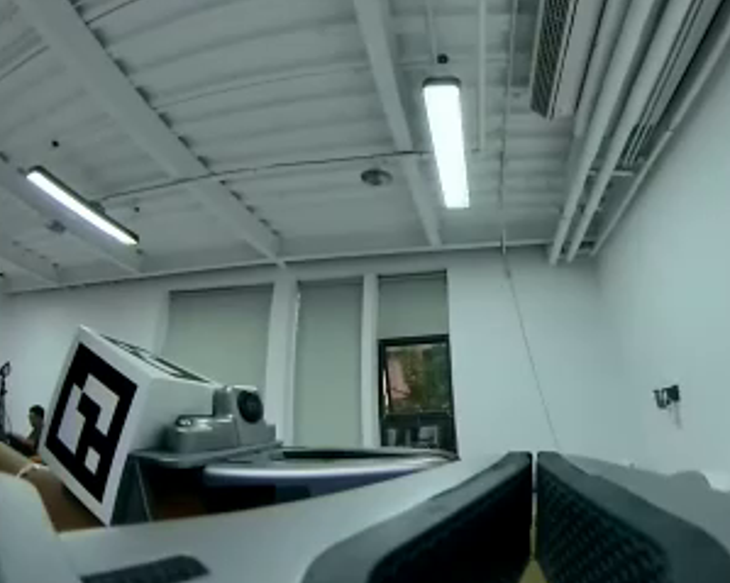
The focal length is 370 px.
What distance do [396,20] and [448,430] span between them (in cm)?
314.9

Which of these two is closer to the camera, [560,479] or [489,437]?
[560,479]

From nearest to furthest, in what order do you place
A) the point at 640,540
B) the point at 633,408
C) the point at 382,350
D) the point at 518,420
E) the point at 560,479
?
1. the point at 640,540
2. the point at 560,479
3. the point at 633,408
4. the point at 518,420
5. the point at 382,350

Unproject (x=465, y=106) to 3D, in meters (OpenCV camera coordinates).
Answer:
(0.533, -1.132, 2.043)

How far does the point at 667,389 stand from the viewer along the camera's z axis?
5.575 ft

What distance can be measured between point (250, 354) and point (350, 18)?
126.78 inches

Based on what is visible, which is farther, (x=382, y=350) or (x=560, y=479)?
(x=382, y=350)

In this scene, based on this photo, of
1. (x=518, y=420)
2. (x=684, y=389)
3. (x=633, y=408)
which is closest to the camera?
(x=684, y=389)

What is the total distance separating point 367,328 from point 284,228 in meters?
1.264

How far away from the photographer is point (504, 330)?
10.562ft

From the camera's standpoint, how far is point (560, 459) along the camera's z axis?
0.304 feet

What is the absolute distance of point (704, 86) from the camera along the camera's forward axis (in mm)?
1100

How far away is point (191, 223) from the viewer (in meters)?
3.786

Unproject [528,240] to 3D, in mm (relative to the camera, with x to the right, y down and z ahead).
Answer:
(1517, -494, 3249)

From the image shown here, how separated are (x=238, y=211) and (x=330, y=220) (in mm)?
825

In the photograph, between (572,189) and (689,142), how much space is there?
905mm

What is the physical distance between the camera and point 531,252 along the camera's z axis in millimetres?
3379

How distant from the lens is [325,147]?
263.6cm

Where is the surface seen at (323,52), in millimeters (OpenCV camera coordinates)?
(-316, -1276, 1909)

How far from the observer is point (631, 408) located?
94.85 inches

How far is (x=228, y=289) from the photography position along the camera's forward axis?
4404 millimetres

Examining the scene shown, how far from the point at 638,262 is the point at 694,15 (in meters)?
1.736
